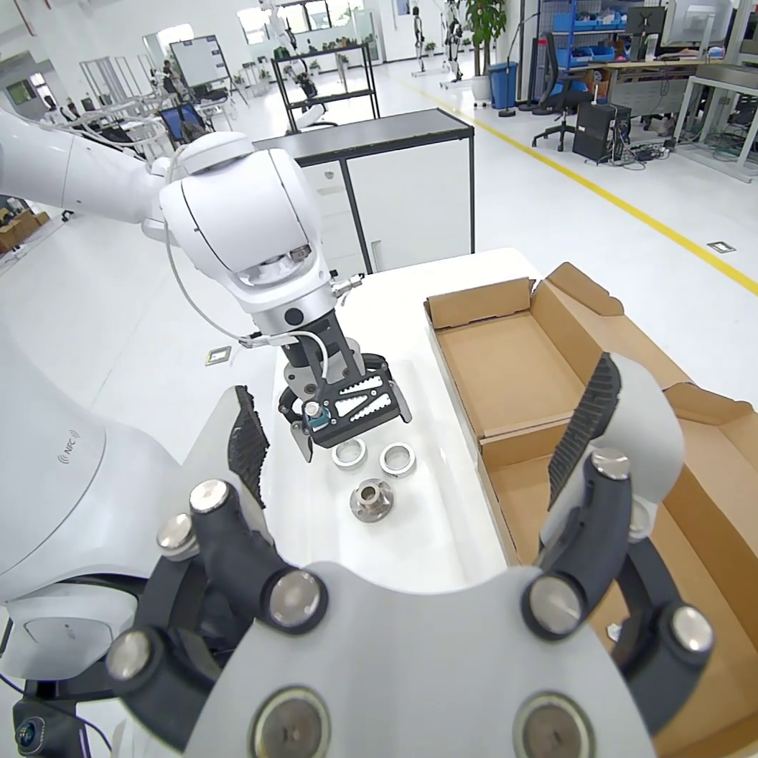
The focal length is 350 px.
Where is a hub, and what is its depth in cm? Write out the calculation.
Pixel: (371, 500)
Edge pixels: (352, 511), (391, 490)
Apparent size = sqrt((391 - 352)^2 + (511 - 490)^2) = 44 px
True size: about 5.4 cm
Distance = focal length * true size / apparent size = 350 * 5.4 / 44 = 43.0 cm
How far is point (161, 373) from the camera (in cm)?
172.6
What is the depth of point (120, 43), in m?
4.240
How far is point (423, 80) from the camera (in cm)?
508.8
